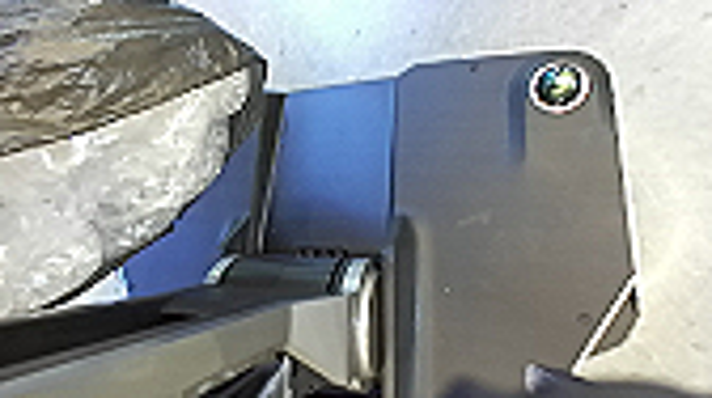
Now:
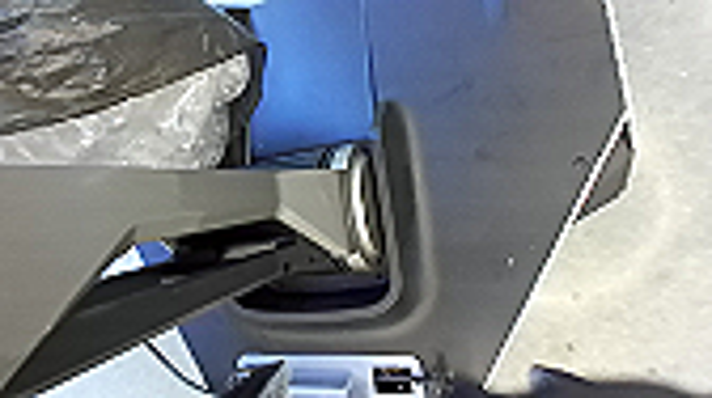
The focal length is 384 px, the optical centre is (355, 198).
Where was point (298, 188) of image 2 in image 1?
[309, 319]
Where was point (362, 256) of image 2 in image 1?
[360, 382]
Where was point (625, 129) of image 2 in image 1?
[632, 293]
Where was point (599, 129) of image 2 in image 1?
[606, 291]
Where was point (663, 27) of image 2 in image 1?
[674, 176]
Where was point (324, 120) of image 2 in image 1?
[341, 218]
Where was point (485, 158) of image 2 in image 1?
[492, 295]
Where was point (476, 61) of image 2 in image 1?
[495, 198]
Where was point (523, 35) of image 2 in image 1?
[542, 184]
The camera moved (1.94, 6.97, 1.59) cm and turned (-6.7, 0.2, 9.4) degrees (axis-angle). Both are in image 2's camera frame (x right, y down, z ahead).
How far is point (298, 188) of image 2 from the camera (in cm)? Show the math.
In image 1: (309, 319)
Lens distortion: small
Without the rotation = (309, 319) rotated by (6.7, -0.2, -9.4) degrees = (325, 277)
Disparity in y = 277 − 188 = 89 px
Pixels from centre = 277 − 198 = 79 px
Depth = (focal length × move down − pixels from centre × move ahead) ÷ disparity = (384 × 6.97 − 79 × 1.59) ÷ 89 = (2676.48 − 125.61) ÷ 89 = 2550.87 ÷ 89 = 28.7 cm
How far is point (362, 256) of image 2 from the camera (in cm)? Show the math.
In image 1: (360, 382)
Lens distortion: small
Without the rotation = (360, 382) rotated by (6.7, -0.2, -9.4) degrees = (383, 327)
Disparity in y = 327 − 256 = 71 px
Pixels from centre = 327 − 198 = 129 px
Depth = (focal length × move down − pixels from centre × move ahead) ÷ disparity = (384 × 6.97 − 129 × 1.59) ÷ 71 = (2676.48 − 205.11) ÷ 71 = 2471.37 ÷ 71 = 34.8 cm
